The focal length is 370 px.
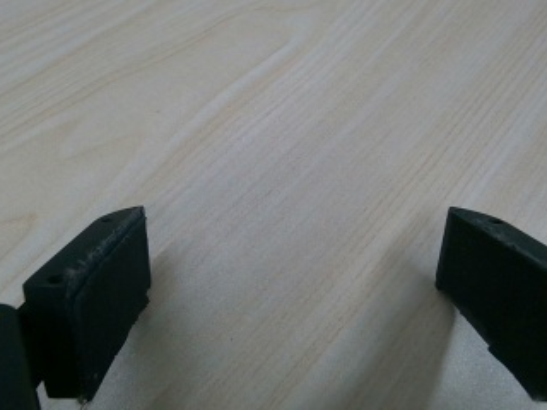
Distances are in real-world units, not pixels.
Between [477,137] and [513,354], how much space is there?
0.270ft

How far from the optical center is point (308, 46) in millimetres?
149

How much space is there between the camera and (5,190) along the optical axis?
0.374 ft

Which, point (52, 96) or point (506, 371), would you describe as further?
point (52, 96)

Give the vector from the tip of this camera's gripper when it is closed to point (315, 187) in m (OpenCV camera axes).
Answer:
(0.007, -0.013, 0.005)

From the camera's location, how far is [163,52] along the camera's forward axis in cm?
14.5

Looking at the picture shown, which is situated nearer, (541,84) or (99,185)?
(99,185)

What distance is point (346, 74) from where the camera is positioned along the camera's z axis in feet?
0.468

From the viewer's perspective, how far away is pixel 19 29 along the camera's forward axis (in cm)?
15.0

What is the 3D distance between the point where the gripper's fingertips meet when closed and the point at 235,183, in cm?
2.4

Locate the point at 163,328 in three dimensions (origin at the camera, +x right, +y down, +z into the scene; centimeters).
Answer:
(-2.9, 3.3, 9.7)

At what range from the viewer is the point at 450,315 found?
101 mm

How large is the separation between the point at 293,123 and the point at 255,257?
0.166 feet

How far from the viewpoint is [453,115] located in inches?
5.31

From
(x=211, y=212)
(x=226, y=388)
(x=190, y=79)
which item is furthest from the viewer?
(x=190, y=79)

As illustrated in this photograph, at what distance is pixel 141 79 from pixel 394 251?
0.357 feet

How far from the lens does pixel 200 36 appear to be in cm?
15.0

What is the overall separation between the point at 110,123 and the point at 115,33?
0.160 feet

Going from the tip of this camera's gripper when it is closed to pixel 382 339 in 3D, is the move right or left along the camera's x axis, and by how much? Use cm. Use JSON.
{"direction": "right", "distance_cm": 2.2}

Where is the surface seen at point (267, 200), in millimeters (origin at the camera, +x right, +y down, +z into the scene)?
(-2, -1, 116)

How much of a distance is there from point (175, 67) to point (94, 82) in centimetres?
3.0

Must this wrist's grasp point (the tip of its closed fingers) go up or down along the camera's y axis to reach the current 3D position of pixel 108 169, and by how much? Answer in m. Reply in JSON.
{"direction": "up", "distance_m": 0.019}

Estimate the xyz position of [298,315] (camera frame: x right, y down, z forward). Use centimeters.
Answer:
(0.7, 3.0, 10.0)

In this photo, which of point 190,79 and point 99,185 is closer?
point 99,185

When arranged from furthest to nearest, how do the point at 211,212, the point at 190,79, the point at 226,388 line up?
the point at 190,79 > the point at 211,212 > the point at 226,388

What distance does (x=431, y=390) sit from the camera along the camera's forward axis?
93 mm
